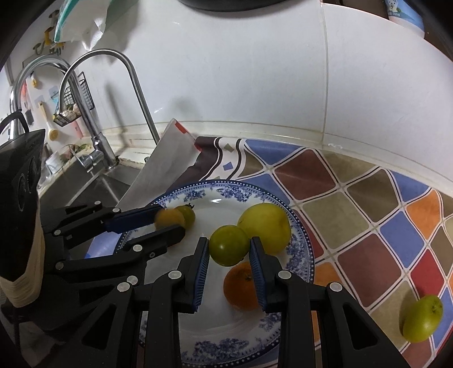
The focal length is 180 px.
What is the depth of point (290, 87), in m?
0.184
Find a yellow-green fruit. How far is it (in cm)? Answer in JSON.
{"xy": [266, 221], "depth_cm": 13.9}
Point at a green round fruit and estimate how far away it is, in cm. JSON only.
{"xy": [228, 243], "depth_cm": 10.9}
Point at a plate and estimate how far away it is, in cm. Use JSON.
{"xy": [217, 335], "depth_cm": 10.9}
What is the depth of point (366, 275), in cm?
12.1
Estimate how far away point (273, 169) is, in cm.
24.9
